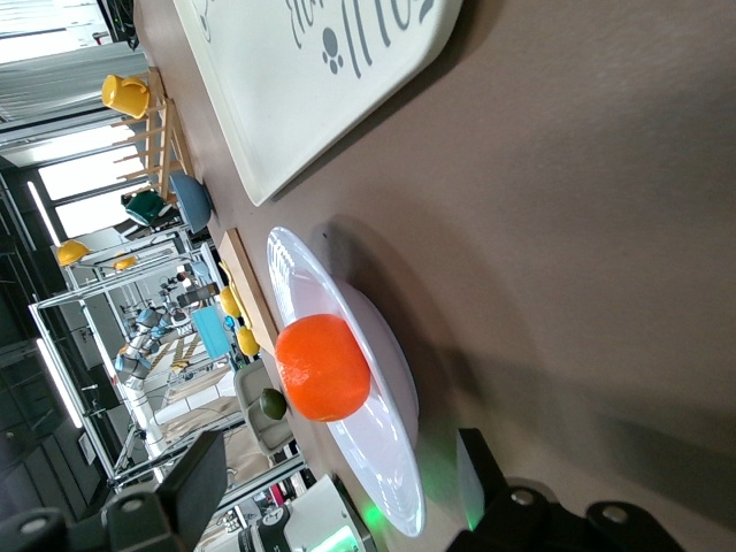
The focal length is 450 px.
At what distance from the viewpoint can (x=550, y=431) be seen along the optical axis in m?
0.17

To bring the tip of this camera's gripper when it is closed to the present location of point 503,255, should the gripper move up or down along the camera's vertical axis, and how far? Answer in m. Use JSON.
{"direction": "up", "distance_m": 0.067}

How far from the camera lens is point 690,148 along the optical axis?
0.298ft

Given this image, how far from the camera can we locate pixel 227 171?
0.62 meters

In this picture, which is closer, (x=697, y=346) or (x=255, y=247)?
(x=697, y=346)

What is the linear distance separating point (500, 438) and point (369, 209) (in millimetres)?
133

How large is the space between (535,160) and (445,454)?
0.20m

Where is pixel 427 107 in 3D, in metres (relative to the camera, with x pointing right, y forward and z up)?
(0.021, 0.164, 0.063)

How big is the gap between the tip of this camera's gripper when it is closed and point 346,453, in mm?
232

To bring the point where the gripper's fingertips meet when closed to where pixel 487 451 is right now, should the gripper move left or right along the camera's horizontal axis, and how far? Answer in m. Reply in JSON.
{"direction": "right", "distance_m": 0.045}

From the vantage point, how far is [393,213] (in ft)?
0.72

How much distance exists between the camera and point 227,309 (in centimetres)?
114.1

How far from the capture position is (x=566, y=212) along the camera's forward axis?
0.12 meters

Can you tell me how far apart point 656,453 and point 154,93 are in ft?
3.57

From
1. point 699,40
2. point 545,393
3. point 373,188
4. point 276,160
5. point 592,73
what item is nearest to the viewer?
point 699,40

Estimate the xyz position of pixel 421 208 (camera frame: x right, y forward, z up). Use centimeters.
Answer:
(2.2, 19.5, 3.0)

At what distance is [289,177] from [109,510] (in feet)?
0.78

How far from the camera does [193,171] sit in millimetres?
1063

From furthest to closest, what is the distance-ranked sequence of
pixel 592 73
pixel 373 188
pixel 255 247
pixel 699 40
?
pixel 255 247 → pixel 373 188 → pixel 592 73 → pixel 699 40

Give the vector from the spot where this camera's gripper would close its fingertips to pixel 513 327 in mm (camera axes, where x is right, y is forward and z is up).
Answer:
(64, 3, 41)

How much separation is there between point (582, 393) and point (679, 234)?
67 mm

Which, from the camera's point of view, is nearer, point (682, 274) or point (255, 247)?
point (682, 274)

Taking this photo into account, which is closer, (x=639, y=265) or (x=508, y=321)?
(x=639, y=265)

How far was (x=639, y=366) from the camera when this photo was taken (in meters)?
0.12

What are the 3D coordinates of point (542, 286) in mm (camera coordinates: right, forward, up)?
(56, 145, -3)

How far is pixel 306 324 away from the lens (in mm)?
290

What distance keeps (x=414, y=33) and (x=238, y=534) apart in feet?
2.61
